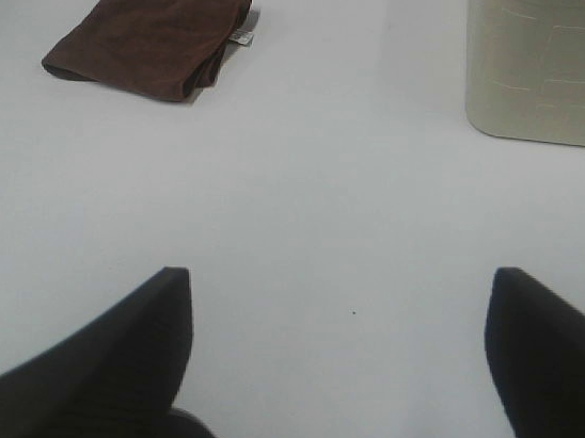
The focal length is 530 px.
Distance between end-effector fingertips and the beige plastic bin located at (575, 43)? Approximately 0.282 m.
